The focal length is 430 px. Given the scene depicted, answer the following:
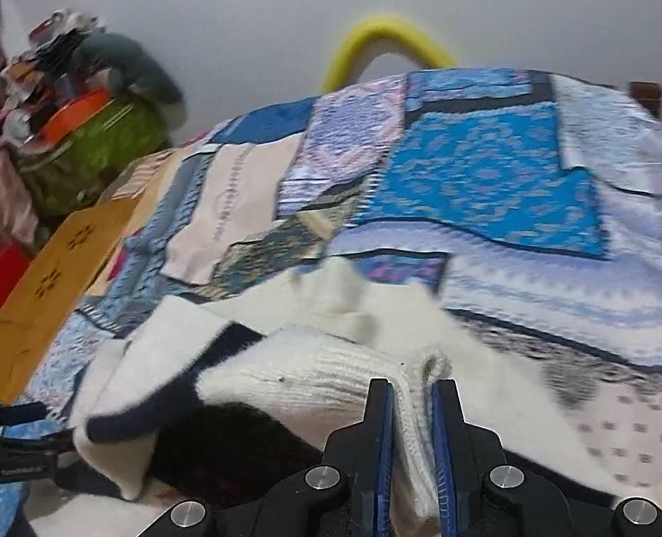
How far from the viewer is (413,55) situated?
1.296 meters

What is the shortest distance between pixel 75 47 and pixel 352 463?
1794 mm

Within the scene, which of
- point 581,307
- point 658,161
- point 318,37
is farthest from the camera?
point 318,37

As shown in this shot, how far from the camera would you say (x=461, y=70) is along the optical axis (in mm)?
615

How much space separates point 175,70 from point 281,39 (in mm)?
493

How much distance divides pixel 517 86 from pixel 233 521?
624mm

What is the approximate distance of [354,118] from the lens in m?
0.637

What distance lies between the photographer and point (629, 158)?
1.384ft

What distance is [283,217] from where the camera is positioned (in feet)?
1.936

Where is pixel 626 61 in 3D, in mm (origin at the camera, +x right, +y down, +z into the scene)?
(934, -712, 1057)

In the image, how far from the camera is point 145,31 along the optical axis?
1448 millimetres

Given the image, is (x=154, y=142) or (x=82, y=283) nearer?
(x=82, y=283)

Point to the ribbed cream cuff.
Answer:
(419, 455)

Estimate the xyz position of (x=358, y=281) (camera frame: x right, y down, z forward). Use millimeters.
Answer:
(20, 10, 313)

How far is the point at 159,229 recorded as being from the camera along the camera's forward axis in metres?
0.652

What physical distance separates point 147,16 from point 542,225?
170.3 centimetres

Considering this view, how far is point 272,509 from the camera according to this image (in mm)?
70

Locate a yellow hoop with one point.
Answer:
(390,35)

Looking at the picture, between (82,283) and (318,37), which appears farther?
(318,37)
